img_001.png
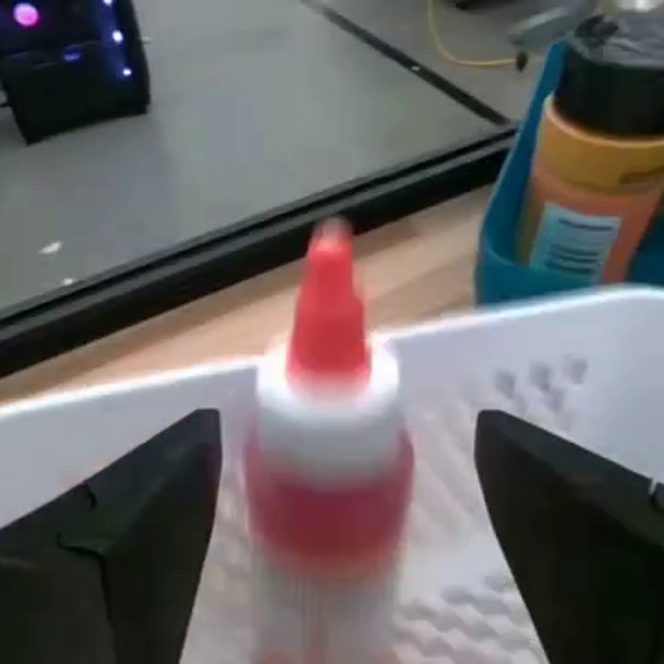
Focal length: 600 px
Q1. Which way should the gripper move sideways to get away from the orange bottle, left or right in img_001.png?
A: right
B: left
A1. B

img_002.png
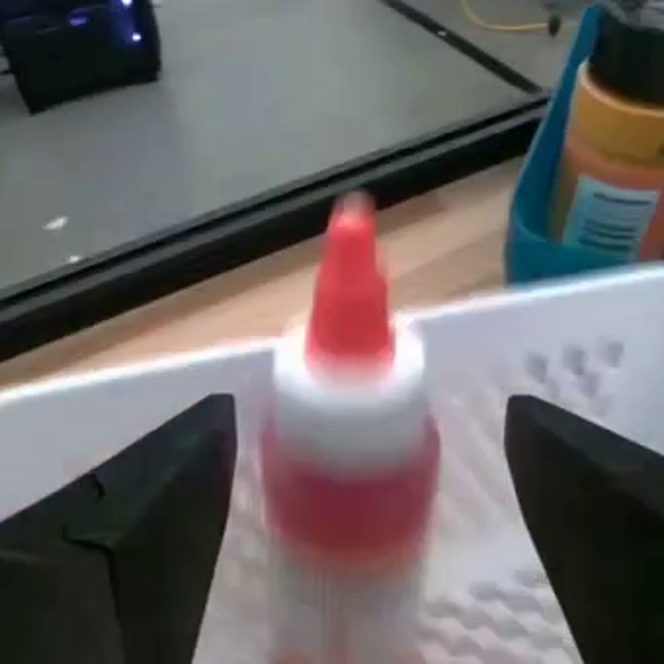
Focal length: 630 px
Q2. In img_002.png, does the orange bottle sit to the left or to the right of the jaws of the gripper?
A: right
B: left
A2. A

